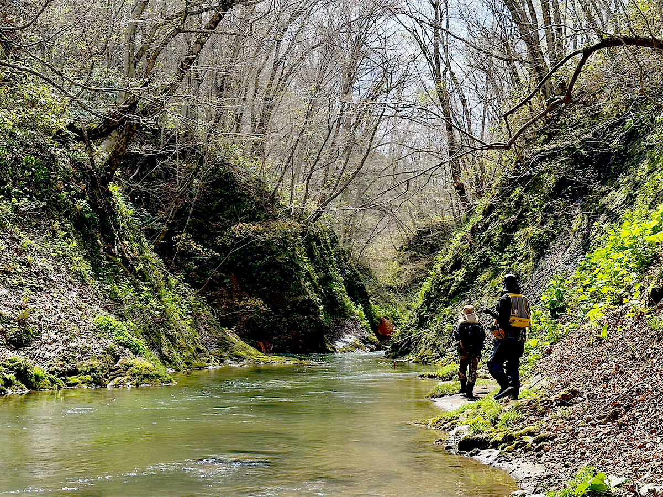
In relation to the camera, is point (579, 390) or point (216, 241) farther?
point (216, 241)

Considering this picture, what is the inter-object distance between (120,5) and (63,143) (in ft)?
23.1

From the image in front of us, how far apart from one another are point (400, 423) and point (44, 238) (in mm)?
10338

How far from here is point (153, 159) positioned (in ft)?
87.7

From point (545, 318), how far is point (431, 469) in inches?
257

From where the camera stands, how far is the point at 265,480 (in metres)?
5.77

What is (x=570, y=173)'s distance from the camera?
17.0m

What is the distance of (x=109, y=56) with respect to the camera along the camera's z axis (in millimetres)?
24156

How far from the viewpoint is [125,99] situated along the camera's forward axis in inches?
732

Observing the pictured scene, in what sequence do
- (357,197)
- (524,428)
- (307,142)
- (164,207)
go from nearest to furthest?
(524,428), (164,207), (307,142), (357,197)

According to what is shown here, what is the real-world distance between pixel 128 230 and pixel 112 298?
454cm

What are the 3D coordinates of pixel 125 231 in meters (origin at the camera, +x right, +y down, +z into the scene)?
(-6.35, -0.52, 19.52)

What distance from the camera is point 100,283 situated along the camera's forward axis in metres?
16.0

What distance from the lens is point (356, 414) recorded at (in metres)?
9.80

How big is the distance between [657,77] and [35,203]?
14137mm

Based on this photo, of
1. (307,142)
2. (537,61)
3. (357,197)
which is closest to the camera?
(537,61)

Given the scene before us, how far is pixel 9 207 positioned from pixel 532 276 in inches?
499

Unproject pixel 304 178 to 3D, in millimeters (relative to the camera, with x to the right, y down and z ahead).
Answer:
(-1345, -3508, 31812)

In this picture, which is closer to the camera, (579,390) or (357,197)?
(579,390)

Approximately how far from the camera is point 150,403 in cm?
1074

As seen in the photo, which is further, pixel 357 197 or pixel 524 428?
pixel 357 197

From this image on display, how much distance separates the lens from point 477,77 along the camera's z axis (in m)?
22.3

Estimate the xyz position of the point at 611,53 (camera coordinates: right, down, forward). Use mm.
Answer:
(5327, -3710, 12039)
